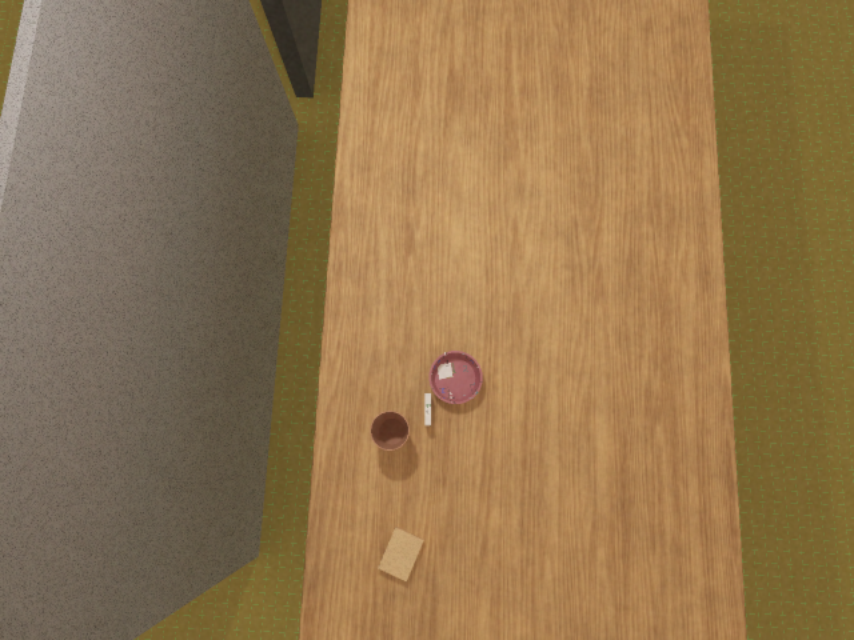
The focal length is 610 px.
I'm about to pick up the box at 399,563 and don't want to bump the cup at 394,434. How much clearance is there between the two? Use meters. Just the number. 0.128
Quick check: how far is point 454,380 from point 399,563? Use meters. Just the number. 0.309
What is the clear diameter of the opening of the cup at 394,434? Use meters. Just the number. 0.059
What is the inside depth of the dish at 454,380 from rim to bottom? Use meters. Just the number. 0.024
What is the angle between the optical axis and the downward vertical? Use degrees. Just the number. 12
